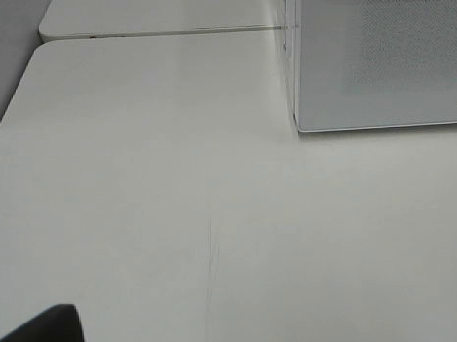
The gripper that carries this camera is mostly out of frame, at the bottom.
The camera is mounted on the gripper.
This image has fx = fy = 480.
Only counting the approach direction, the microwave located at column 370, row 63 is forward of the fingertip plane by 38.7 cm.
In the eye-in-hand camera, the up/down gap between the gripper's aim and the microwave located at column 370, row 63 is 4.1 cm up.
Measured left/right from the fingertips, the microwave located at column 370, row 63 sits 9.3 cm right.
